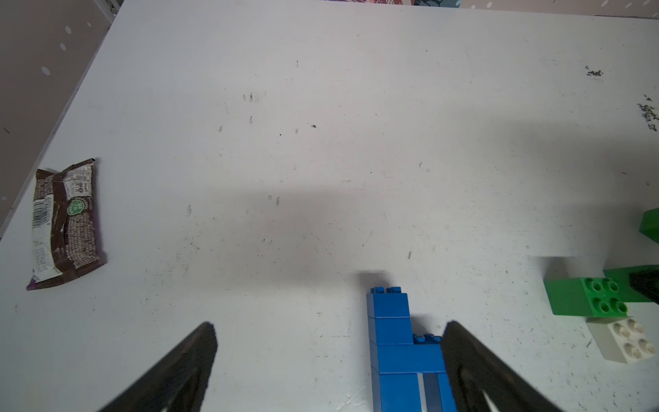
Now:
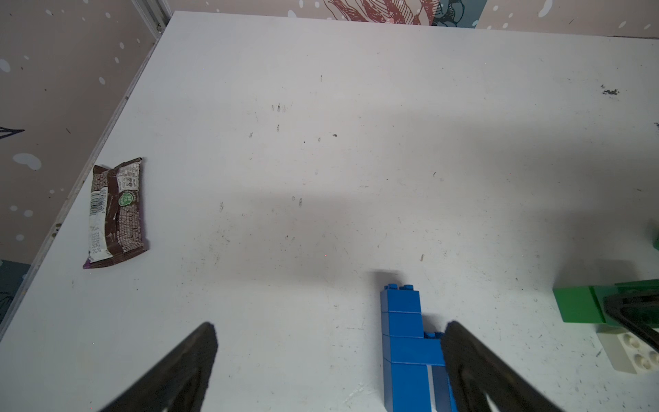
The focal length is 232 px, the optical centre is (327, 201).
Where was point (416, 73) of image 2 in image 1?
[399, 57]
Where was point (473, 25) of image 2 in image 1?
[456, 4]
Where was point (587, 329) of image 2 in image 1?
[577, 320]
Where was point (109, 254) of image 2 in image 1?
[58, 272]
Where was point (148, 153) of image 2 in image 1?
[102, 153]
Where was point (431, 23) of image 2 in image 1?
[413, 2]
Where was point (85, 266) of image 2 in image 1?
[30, 287]
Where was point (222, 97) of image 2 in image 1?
[187, 87]
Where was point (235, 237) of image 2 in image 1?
[206, 244]
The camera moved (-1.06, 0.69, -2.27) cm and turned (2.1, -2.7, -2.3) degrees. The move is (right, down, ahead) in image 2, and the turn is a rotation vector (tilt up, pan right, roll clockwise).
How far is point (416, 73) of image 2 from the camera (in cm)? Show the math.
In image 1: (399, 57)
Lens distortion: small, but non-square pixels can throw off triangulation
Depth by eye: about 39.1 cm
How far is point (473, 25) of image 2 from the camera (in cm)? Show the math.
In image 1: (456, 4)
Lens distortion: small, but non-square pixels can throw off triangulation
Depth by eye: about 46.3 cm
